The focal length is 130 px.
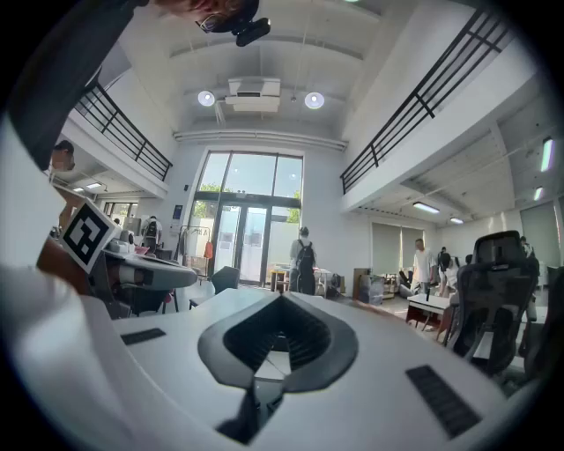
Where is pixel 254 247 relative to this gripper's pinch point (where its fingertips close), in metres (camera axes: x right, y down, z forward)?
(-0.859, 0.577, 3.713)

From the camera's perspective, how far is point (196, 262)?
3415 mm

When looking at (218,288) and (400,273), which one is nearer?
(218,288)

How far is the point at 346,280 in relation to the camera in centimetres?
348.7

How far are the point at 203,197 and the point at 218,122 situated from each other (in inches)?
113.56

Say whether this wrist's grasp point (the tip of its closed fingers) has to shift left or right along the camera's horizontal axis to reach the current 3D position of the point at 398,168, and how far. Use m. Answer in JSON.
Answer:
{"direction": "right", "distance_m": 1.972}

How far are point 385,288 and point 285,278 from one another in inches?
131.29

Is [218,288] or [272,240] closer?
[218,288]

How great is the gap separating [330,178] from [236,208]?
10.444 ft

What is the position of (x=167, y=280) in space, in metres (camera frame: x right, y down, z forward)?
(-0.154, 0.073, 0.135)

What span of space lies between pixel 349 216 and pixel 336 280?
1.983 m

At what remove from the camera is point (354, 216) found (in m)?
3.906

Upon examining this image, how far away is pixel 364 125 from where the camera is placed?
281.0 centimetres

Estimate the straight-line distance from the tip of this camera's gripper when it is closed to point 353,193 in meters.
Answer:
3.700

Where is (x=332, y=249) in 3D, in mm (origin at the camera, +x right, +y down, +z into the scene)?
(1406, 689, 3638)

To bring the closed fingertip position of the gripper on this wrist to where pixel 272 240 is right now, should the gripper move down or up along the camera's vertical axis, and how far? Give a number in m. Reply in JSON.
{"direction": "down", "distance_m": 0.397}

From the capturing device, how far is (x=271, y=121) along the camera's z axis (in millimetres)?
4104

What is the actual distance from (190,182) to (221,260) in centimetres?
263.3

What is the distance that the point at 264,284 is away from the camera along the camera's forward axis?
3.615 metres

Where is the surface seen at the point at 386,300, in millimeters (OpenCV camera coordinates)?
(3067, 2244, 3049)

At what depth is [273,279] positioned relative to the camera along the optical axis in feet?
11.144

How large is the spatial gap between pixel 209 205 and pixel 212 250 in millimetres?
1407

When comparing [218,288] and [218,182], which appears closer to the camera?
[218,288]

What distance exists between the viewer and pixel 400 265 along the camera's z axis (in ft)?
12.211

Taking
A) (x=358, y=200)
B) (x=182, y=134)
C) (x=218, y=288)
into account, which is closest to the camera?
(x=218, y=288)

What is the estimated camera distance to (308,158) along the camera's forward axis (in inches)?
166.38

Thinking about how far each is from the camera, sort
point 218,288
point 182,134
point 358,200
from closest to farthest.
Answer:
point 218,288, point 358,200, point 182,134
